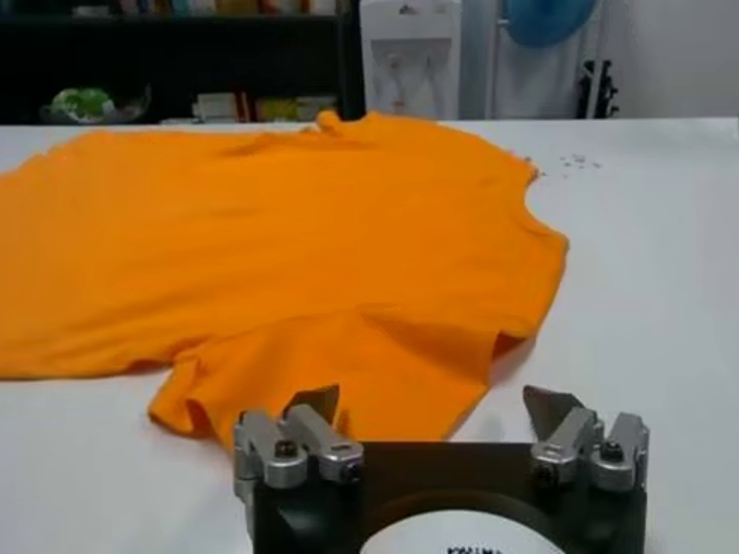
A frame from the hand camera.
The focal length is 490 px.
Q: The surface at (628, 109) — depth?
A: 71.0 inches
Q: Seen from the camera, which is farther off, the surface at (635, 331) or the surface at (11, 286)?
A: the surface at (11, 286)
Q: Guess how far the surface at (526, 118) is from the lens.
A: 73.8 inches
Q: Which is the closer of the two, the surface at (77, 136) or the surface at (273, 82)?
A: the surface at (77, 136)
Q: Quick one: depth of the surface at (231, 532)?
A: 7.5 inches
